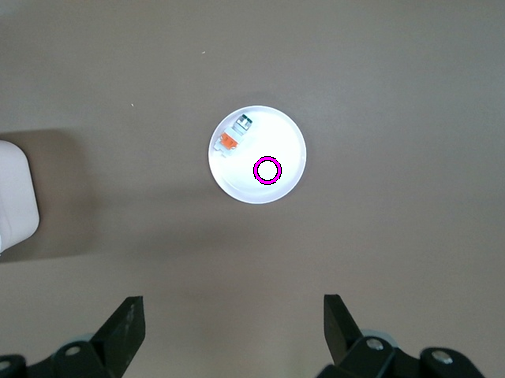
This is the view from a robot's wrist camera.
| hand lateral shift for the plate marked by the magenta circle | 4.1 cm right |
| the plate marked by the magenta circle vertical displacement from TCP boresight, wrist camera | 4.8 cm up |
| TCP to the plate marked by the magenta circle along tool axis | 44.0 cm |
